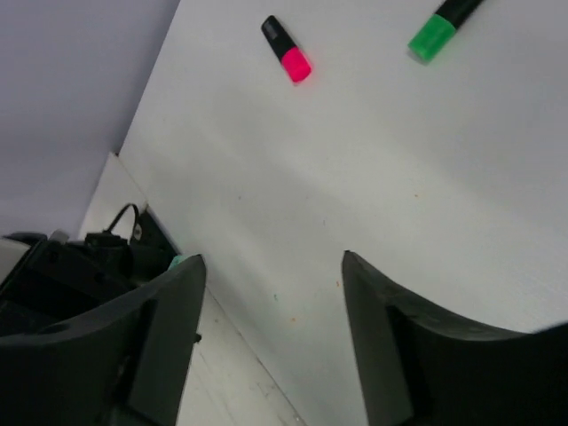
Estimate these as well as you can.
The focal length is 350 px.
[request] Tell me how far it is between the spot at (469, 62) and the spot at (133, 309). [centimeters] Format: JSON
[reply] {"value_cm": 32.1}
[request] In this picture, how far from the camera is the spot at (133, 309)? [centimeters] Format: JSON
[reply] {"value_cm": 8.8}
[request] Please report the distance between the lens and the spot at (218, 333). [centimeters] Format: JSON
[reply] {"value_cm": 45.6}
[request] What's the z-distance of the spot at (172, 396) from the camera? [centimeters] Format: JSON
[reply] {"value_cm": 10.8}
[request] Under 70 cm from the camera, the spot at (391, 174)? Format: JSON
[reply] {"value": true}
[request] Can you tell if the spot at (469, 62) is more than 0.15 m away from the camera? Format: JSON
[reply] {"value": true}
